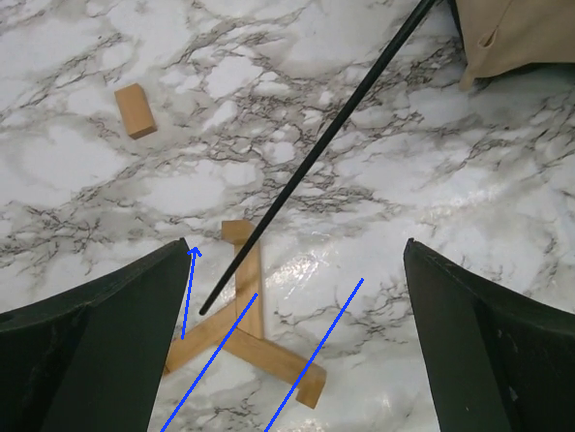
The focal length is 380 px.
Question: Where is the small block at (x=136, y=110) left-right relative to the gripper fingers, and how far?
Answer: 16.4 cm left

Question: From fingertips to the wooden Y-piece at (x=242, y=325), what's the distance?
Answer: 18.8 cm

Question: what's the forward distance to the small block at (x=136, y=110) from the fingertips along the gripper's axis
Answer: 22.1 cm

